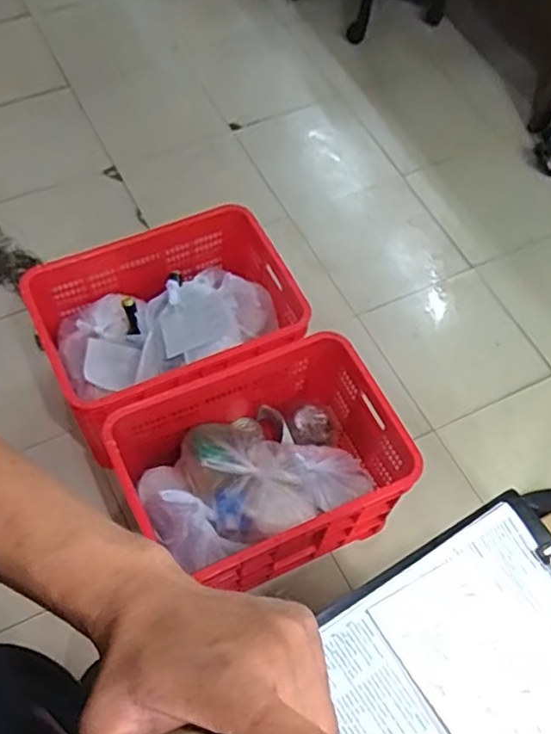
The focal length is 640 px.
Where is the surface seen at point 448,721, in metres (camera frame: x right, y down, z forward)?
(0.138, 0.282, 0.475)

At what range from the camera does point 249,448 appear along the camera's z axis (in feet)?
4.368

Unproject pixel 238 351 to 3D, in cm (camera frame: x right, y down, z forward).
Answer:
(-7.8, -2.5, 133.3)

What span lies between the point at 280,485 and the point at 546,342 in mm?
986

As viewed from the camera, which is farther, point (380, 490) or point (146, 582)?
point (380, 490)

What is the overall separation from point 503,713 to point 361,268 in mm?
1535

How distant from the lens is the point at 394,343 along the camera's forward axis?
180.1 cm

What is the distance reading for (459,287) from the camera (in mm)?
1907

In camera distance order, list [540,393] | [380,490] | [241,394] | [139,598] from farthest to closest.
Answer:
[540,393] > [241,394] > [380,490] > [139,598]

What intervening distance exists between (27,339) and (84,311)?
37.1 cm

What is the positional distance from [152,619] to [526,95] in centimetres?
250.6

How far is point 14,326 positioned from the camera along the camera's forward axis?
177.4 centimetres

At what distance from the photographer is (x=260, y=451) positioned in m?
1.322

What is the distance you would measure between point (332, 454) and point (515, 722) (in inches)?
36.81

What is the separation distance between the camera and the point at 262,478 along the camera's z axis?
1250 millimetres

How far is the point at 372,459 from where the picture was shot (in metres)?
1.467

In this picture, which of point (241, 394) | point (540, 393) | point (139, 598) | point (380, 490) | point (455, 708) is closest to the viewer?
point (139, 598)

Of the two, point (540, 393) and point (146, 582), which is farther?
point (540, 393)

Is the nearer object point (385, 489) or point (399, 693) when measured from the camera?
point (399, 693)

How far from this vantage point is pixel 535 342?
5.973 feet

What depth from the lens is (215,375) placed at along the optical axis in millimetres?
1306

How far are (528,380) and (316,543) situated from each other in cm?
81.5

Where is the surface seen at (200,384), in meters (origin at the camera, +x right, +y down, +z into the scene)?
(-0.152, 0.041, 1.291)
